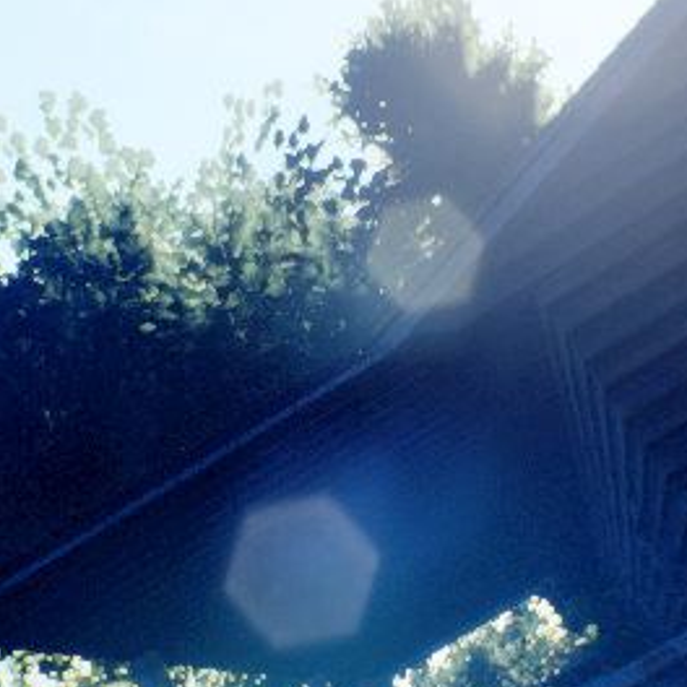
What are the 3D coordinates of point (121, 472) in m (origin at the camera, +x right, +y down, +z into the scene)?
(-6.26, 3.68, 23.63)

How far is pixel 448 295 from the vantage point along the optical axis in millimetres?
5509

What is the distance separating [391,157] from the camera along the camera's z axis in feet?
78.2

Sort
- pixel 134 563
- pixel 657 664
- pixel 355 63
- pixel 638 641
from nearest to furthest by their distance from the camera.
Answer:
pixel 657 664
pixel 134 563
pixel 638 641
pixel 355 63

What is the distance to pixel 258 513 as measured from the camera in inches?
270

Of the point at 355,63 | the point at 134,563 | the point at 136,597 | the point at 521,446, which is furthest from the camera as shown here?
the point at 355,63

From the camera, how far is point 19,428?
74.3 ft

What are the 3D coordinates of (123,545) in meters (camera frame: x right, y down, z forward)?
(-1.63, 1.51, 6.19)

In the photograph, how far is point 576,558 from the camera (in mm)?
14774

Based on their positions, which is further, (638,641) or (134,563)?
(638,641)

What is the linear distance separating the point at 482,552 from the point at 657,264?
6.68m

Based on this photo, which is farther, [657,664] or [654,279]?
[654,279]

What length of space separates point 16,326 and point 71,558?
66.2ft

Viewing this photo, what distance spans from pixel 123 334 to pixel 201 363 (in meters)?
4.92

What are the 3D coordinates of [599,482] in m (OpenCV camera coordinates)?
(2.68, 1.46, 8.50)

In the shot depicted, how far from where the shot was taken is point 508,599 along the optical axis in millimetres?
15049

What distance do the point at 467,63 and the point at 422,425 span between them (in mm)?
16761

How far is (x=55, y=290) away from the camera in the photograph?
2991 centimetres

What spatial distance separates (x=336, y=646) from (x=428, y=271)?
8.09 m

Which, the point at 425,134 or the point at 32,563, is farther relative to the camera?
the point at 425,134

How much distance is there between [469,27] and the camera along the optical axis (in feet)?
70.2

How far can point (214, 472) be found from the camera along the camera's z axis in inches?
221

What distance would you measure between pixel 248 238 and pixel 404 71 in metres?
6.12
